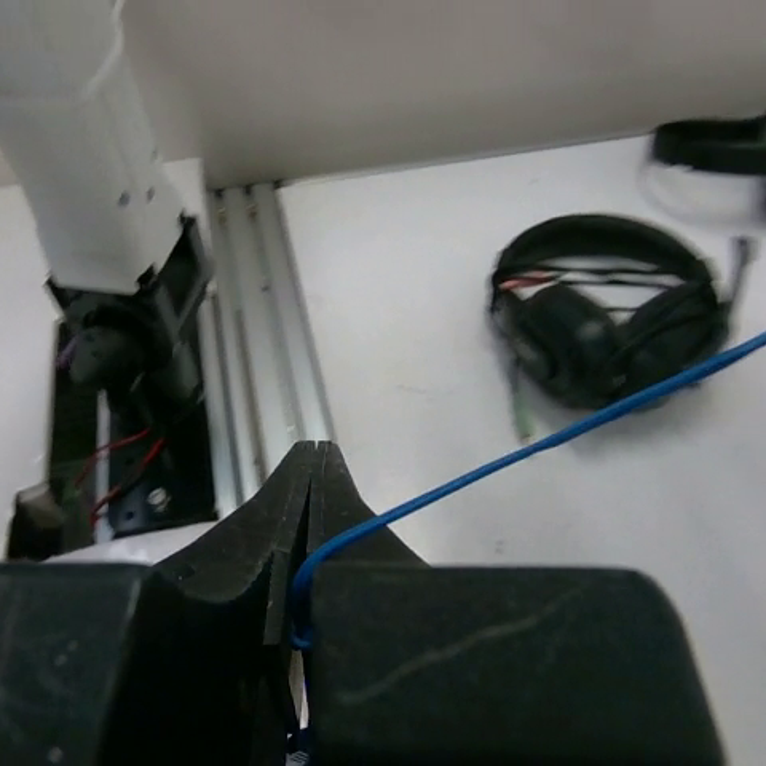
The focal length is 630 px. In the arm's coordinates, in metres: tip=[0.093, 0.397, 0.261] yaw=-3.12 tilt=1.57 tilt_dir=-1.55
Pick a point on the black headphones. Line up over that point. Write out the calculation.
Black headphones: pixel (589, 359)
Going straight down, the gripper lands at: (342, 700)
Error right in the picture: about 0.154 m
Error up in the picture: about 0.176 m
Picture right, in the arm's axes = (cos(yaw), sin(yaw)) = (cos(-3.12), sin(-3.12)) = (-1.000, -0.022)
Picture up, in the arm's axes = (-sin(yaw), cos(yaw)) = (0.022, -1.000)
Move = error right * picture right + error up * picture up = 0.154 * (-1.000, -0.022) + 0.176 * (0.022, -1.000) = (-0.150, -0.179) m
Goal = tip + move = (0.093, 0.397) + (-0.150, -0.179) = (-0.057, 0.218) m
Length of the move = sqrt((-0.150)^2 + (-0.179)^2) = 0.234 m
Lined up before moving (within 0.02 m)? 0.234 >= 0.02, so no
